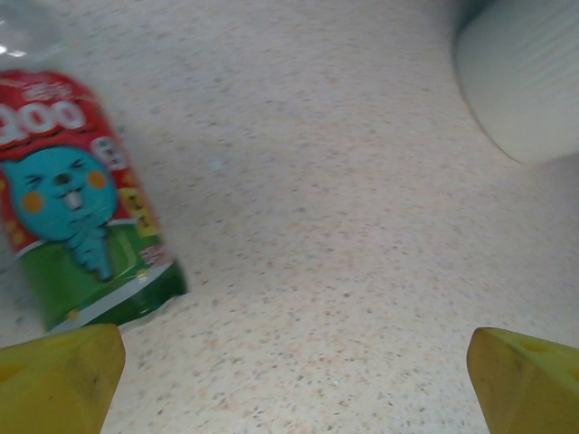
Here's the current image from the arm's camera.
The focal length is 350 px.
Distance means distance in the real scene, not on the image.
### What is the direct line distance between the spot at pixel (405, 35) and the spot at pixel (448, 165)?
around 16.8 cm

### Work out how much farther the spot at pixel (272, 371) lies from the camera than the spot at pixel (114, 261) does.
around 8.2 cm

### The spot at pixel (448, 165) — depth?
around 38.4 cm

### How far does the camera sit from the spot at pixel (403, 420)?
around 26.4 cm

